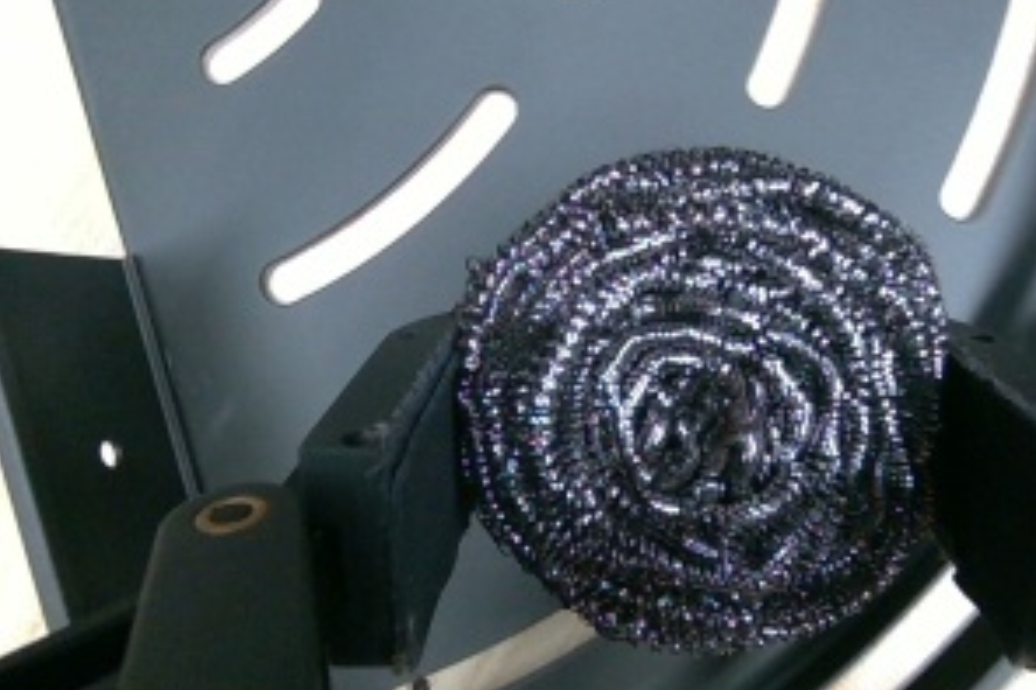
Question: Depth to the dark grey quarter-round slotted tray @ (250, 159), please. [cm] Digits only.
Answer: 13.9

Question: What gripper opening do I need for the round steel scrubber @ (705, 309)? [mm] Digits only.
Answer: 54

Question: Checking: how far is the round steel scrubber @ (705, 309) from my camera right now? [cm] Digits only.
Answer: 8.1

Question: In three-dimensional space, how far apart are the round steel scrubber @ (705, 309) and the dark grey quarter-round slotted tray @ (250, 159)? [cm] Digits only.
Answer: 10.0

